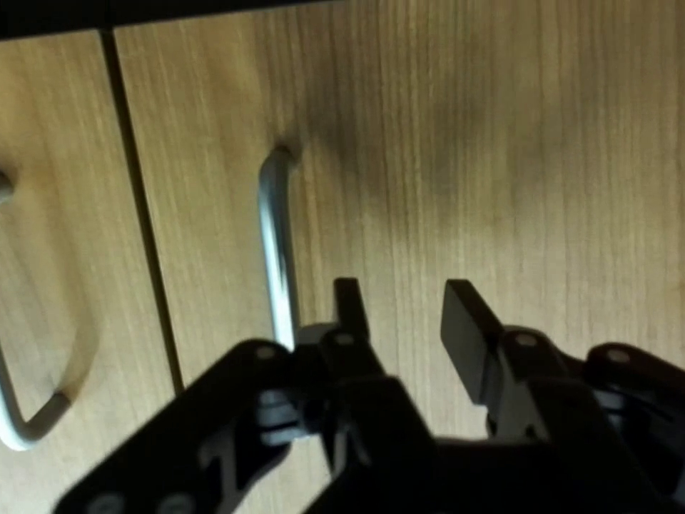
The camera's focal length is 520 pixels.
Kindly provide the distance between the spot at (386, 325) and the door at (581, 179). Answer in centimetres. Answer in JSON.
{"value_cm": 8.5}
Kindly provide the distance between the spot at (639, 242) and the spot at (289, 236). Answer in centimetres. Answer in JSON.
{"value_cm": 12.3}
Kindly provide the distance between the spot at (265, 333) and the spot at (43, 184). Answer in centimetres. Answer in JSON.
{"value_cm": 9.9}
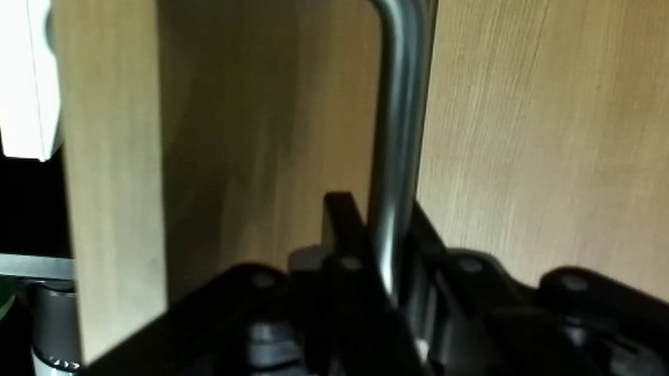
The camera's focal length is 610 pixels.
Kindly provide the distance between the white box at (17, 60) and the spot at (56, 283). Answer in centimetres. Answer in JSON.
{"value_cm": 23.7}
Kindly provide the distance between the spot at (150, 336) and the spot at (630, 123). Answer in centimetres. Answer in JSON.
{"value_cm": 50.8}
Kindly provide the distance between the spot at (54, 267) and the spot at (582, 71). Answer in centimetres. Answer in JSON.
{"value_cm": 51.4}
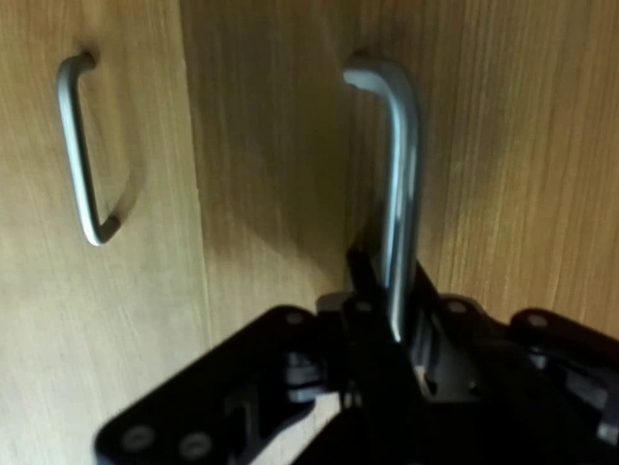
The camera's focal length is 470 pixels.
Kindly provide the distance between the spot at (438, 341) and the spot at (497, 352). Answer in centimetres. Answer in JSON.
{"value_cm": 2.6}
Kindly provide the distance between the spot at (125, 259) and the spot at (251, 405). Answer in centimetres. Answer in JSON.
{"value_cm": 22.3}
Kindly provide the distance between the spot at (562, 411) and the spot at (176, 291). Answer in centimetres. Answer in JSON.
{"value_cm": 25.8}
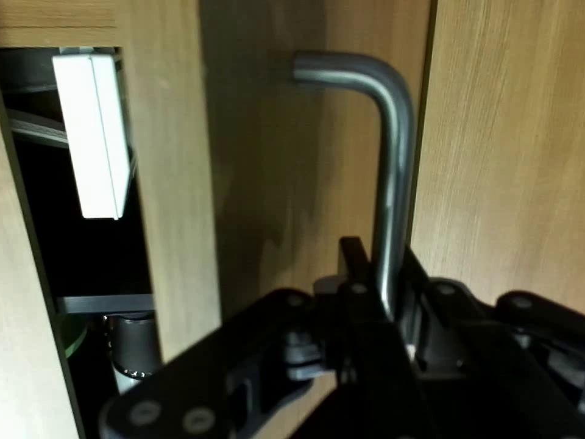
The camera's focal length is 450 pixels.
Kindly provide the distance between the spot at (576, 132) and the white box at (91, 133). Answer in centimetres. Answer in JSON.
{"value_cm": 53.7}
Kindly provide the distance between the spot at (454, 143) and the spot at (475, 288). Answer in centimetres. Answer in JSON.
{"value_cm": 19.8}
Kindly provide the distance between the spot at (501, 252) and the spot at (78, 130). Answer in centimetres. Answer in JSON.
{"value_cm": 51.4}
